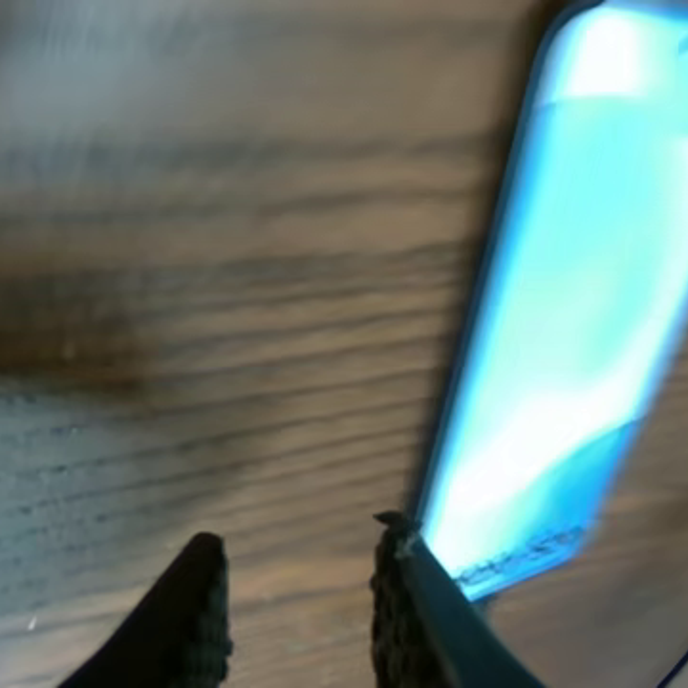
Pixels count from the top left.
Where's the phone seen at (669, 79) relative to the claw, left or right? right
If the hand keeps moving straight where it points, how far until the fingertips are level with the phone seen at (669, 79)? 0.05 meters
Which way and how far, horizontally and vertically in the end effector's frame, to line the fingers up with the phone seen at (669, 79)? 0.07 meters to the right and 0.07 meters up
